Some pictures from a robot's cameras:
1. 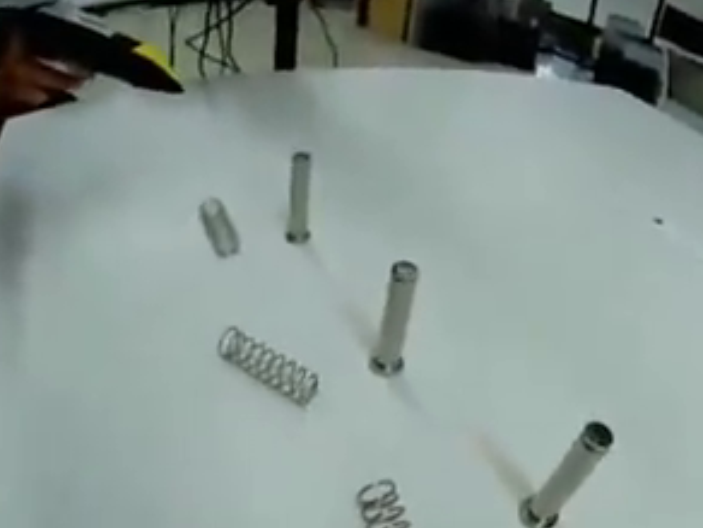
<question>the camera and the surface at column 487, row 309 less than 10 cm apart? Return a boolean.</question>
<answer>false</answer>
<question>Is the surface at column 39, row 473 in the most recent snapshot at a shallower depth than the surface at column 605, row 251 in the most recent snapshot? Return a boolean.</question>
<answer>true</answer>
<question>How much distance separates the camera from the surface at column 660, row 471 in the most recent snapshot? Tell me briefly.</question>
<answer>The surface at column 660, row 471 in the most recent snapshot sits about 20.2 cm away.</answer>
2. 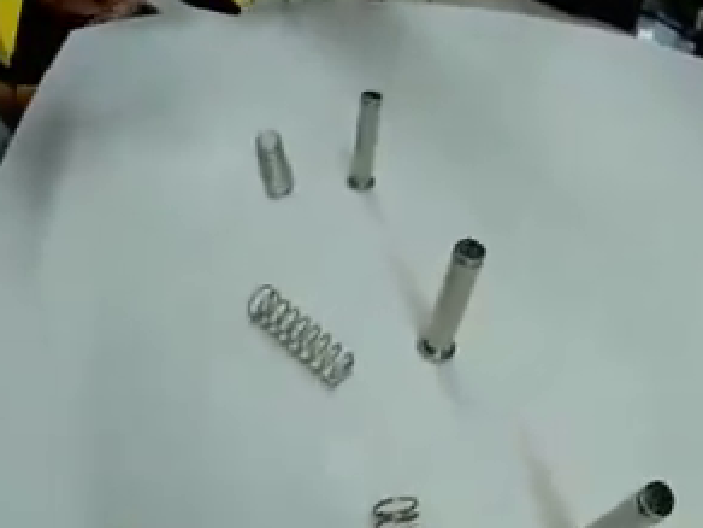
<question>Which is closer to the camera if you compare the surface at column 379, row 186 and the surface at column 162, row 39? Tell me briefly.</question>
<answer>The closer one is the surface at column 379, row 186.</answer>
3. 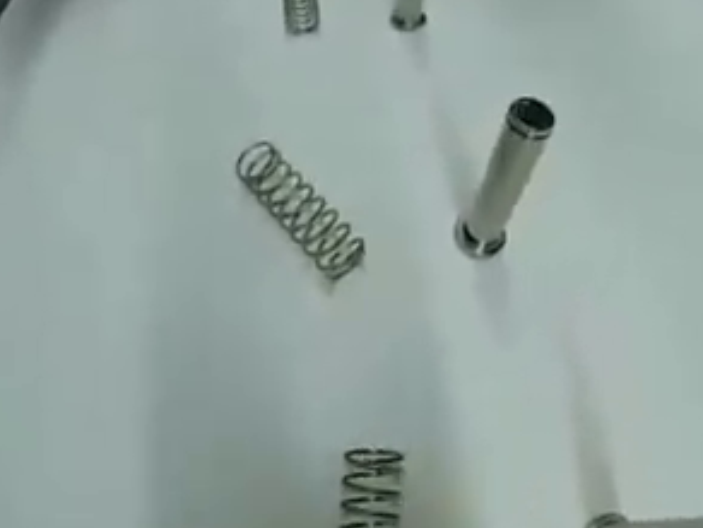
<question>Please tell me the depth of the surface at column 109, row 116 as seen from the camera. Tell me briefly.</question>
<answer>Close to 18.8 cm.</answer>
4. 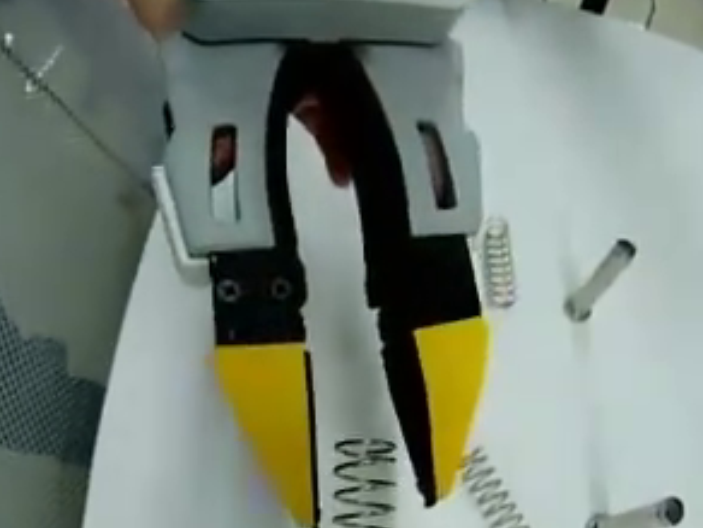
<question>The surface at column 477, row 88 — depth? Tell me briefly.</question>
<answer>I'd estimate 37.7 cm.</answer>
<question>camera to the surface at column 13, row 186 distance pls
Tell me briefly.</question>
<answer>Approximately 20.9 cm.</answer>
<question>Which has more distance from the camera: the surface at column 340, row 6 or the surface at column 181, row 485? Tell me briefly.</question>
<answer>The surface at column 181, row 485 is further away.</answer>
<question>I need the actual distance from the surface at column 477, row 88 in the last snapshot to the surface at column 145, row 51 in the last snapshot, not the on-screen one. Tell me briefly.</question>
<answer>Just about 24.5 cm.</answer>
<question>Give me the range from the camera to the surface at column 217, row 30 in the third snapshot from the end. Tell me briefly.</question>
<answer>Maybe 50.4 cm.</answer>
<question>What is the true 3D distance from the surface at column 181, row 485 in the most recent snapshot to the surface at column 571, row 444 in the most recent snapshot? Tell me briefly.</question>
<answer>Estimated: 18.0 cm.</answer>
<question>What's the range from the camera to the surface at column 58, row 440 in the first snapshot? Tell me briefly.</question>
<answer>Roughly 18.7 cm.</answer>
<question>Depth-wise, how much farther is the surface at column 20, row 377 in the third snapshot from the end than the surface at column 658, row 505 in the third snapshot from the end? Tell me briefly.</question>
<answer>Around 7.3 cm, I think.</answer>
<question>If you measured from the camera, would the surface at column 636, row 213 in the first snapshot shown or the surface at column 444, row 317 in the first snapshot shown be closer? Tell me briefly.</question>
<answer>The surface at column 444, row 317 in the first snapshot shown is nearer the lens.</answer>
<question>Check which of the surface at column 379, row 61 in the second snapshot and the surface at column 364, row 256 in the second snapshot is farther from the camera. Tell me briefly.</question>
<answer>That's the surface at column 379, row 61 in the second snapshot.</answer>
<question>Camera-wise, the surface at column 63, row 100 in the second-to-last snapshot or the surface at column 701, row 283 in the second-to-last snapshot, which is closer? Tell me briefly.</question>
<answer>That would be the surface at column 701, row 283 in the second-to-last snapshot.</answer>
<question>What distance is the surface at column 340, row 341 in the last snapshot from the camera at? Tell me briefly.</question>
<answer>Estimated at 23.9 cm.</answer>
